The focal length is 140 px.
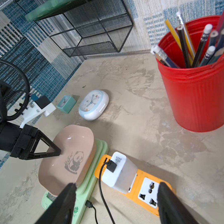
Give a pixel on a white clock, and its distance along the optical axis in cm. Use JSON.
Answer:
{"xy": [93, 105], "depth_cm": 44.7}

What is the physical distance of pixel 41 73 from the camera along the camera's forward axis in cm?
70.5

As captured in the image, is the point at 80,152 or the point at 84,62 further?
the point at 84,62

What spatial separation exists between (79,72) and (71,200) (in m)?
0.696

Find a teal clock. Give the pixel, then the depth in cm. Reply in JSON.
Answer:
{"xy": [66, 104], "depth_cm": 55.1}

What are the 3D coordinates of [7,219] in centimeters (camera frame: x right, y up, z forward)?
(-30.0, -29.0, 41.0)

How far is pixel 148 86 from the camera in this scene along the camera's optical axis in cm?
41.4

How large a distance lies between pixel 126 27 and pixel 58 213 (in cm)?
55.7

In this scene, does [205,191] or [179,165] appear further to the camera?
[179,165]

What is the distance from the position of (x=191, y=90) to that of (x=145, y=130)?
15.9cm

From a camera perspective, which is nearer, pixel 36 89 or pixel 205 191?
pixel 205 191

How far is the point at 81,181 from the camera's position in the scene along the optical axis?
0.300 m

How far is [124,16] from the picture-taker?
1.586 feet

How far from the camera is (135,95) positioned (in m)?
0.424

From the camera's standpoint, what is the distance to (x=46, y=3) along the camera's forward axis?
1.357ft

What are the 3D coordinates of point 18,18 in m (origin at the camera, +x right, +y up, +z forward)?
(-0.394, 0.367, 0.608)

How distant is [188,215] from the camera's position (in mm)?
65

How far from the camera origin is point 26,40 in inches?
25.18
